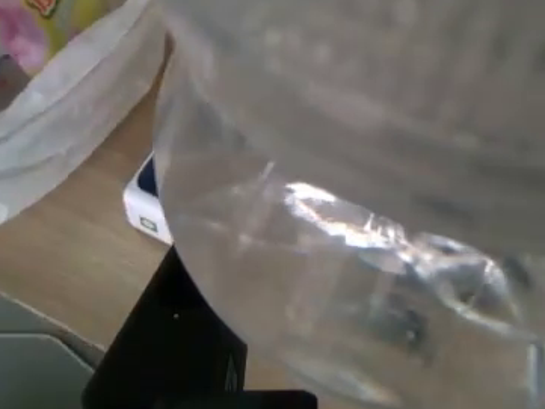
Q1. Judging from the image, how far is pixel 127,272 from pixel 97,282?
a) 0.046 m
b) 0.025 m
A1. b

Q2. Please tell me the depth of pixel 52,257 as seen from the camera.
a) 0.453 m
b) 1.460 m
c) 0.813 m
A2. a

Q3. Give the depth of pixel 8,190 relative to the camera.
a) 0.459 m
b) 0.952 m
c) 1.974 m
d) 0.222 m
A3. a

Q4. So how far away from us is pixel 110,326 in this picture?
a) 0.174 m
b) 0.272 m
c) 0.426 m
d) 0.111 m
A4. c

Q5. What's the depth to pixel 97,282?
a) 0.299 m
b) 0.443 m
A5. b

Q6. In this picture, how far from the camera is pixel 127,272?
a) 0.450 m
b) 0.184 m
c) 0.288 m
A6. a

